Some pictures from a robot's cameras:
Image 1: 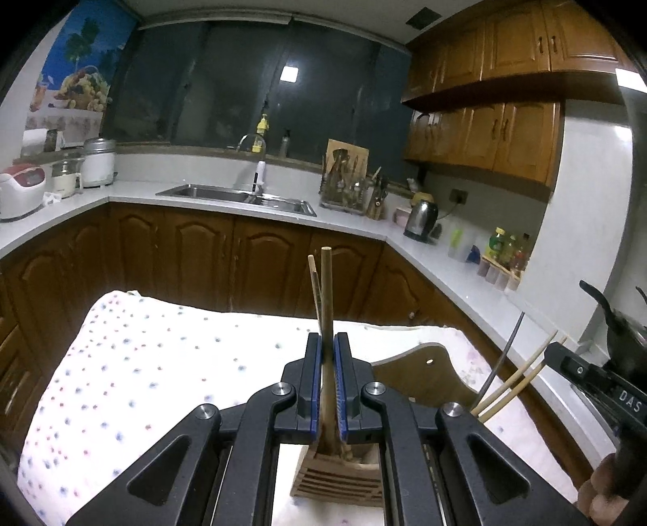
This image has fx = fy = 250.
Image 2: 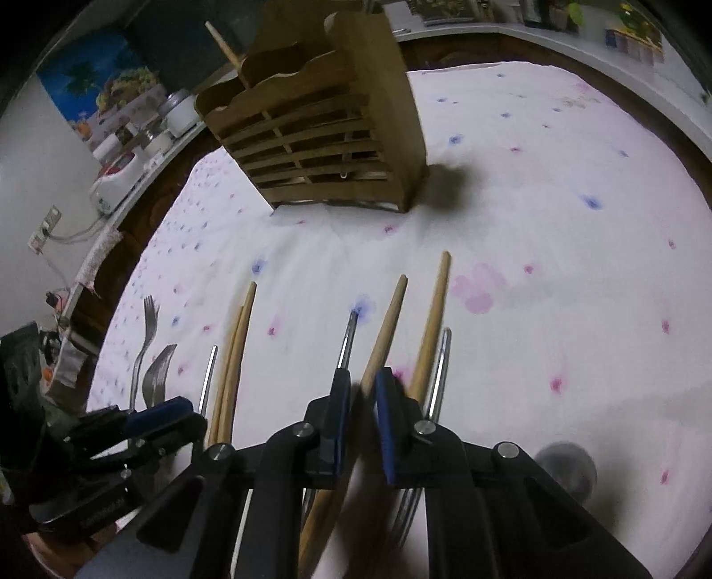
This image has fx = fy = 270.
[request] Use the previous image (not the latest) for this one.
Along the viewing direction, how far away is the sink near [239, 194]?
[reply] I'd say 131.8 centimeters.
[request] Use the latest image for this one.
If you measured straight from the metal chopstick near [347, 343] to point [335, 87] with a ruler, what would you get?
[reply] It's about 13.6 centimeters.
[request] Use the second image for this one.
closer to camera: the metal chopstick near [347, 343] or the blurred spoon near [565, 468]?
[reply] The blurred spoon is closer.
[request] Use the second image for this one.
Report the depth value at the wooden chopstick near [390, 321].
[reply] It's roughly 13.8 centimeters from the lens.
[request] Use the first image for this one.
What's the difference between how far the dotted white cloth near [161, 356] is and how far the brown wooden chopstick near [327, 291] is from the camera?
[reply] 19.2 centimeters farther.
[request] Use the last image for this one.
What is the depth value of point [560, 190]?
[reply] 13.6 centimeters.
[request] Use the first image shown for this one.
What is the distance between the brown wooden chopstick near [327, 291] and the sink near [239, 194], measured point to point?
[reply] That's roughly 139.6 centimeters.
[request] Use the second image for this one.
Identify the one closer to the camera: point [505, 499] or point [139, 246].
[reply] Point [505, 499] is nearer.
